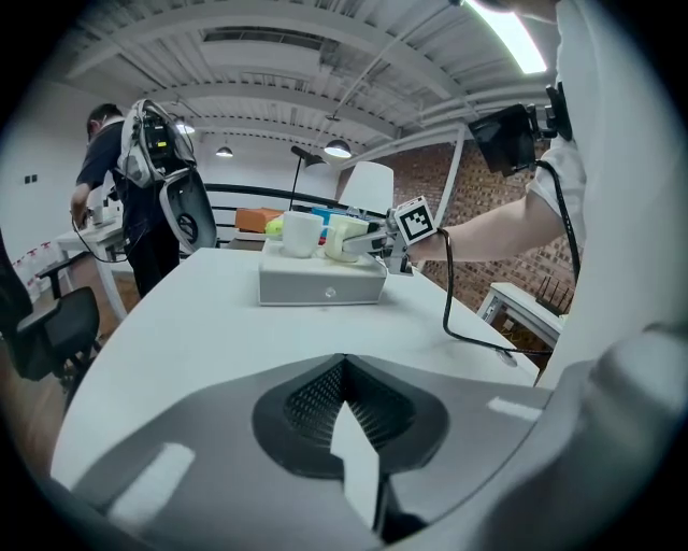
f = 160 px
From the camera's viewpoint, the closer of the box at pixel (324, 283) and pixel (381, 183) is the box at pixel (324, 283).
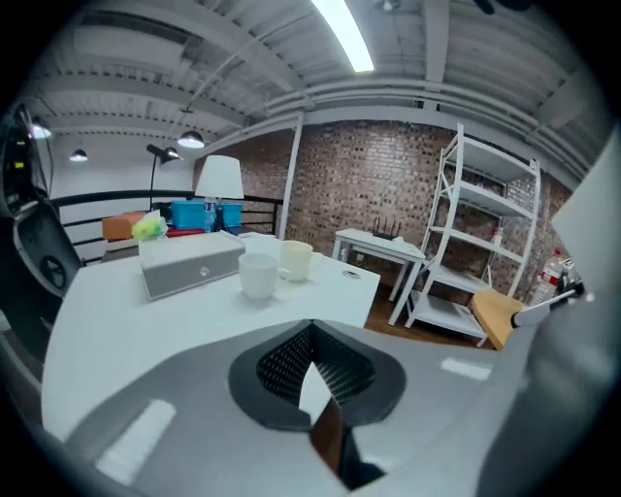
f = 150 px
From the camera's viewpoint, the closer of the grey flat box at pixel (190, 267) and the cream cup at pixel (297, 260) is the grey flat box.
